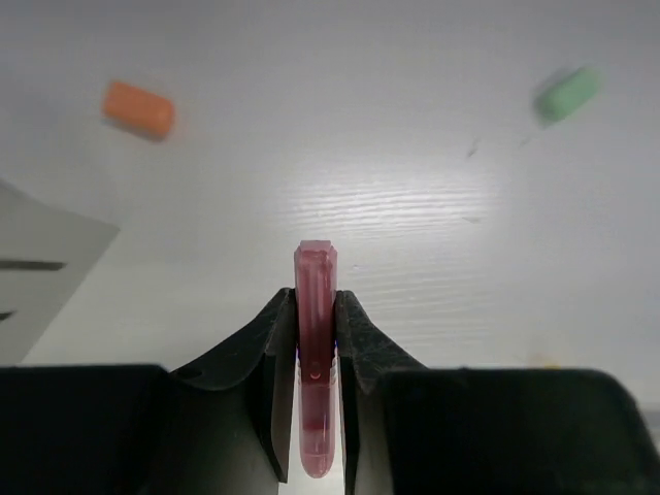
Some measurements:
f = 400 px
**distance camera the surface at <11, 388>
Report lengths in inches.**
1.3 in

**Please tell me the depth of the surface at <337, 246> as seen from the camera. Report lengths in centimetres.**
28.5 cm

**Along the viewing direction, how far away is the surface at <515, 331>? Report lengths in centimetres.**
29.9 cm

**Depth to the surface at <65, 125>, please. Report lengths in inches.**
10.5 in

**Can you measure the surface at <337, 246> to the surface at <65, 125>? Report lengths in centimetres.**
20.0 cm

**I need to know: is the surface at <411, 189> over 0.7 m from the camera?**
no

